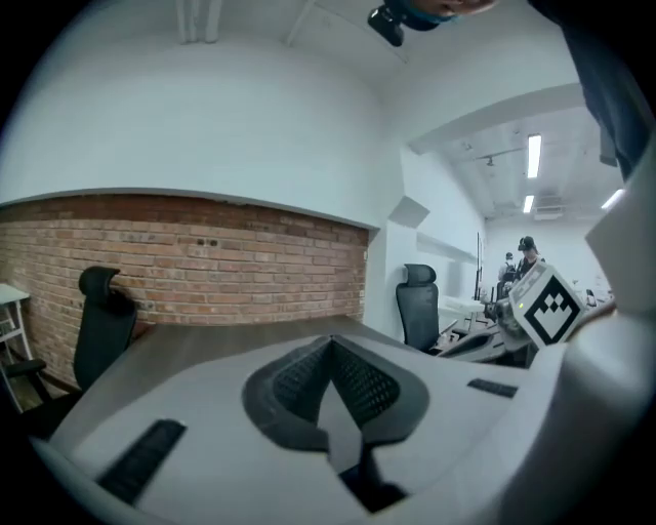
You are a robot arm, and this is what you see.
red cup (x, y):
not in view
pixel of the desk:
(205, 344)
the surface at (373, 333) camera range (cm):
79.3
